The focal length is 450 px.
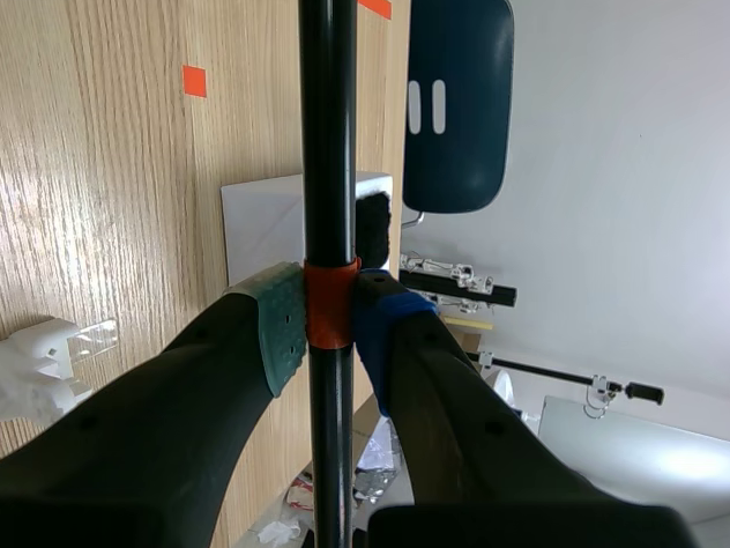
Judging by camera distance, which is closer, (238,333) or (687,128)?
(238,333)

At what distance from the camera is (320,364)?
123 millimetres

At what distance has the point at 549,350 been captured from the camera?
232.6 centimetres

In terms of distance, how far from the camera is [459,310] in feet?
7.678

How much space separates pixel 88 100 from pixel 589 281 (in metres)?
2.106

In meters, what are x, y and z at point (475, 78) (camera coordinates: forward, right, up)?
(0.882, 0.218, 0.387)

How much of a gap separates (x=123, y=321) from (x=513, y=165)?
183.7cm

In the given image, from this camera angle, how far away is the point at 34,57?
226 millimetres

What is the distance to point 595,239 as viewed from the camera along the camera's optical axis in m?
1.896

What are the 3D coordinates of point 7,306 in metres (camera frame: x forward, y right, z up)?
(0.234, -0.185, -0.017)

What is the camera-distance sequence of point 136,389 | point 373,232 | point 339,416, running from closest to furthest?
point 136,389 < point 339,416 < point 373,232

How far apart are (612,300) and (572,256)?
11.06 inches

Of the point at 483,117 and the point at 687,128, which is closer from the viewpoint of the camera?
the point at 483,117

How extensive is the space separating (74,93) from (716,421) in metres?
2.743

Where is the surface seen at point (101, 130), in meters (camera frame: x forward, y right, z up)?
(0.262, -0.154, 0.084)

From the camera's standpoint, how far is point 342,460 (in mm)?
132

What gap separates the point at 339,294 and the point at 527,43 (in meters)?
1.836

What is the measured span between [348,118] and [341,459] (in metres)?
0.095

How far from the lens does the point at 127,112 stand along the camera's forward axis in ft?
0.901

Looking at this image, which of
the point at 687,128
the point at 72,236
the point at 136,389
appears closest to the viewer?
the point at 136,389

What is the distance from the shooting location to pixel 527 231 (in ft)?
6.575

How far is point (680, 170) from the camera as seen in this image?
1.626 metres

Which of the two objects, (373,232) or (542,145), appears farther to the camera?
(542,145)
